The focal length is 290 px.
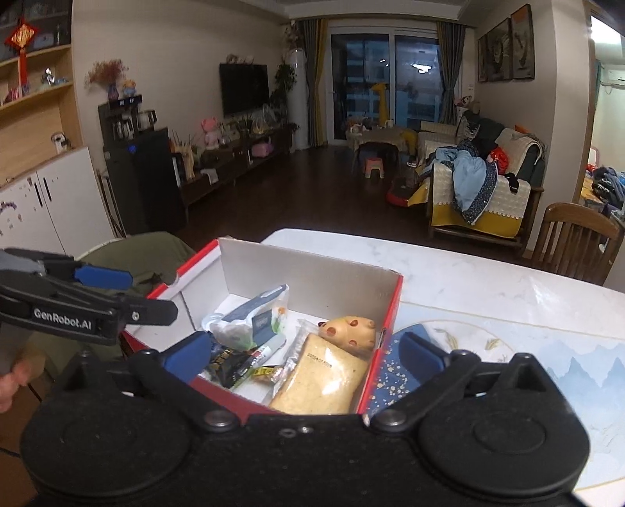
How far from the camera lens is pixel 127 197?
73.90 inches

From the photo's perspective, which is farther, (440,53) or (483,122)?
(440,53)

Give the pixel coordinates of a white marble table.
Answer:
(469, 277)

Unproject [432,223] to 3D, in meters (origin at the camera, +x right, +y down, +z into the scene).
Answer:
(0.859, -0.298, 1.849)

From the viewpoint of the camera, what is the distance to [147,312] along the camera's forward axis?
16.3 cm

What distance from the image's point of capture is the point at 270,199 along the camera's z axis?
2.739 m

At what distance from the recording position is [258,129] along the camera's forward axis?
3483mm

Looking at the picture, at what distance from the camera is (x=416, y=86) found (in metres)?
3.719

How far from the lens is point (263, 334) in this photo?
365mm

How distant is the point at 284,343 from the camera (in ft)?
1.275

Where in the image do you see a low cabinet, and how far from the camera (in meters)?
(235, 156), 2.979 meters

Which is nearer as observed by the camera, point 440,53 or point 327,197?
point 327,197

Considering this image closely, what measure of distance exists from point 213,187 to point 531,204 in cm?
271.9

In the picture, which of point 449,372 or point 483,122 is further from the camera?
point 483,122

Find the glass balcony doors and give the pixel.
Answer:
[391,86]

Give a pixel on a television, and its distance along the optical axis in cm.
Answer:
[243,88], 316.7 cm

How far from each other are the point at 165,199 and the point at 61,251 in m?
0.959

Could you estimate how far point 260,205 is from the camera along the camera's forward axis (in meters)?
2.629

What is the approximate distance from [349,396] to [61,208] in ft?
6.196

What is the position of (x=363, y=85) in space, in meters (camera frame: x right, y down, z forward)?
(0.927, -2.945, 3.993)

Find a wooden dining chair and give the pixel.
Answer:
(573, 237)

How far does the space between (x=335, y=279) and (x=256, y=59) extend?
4100 mm
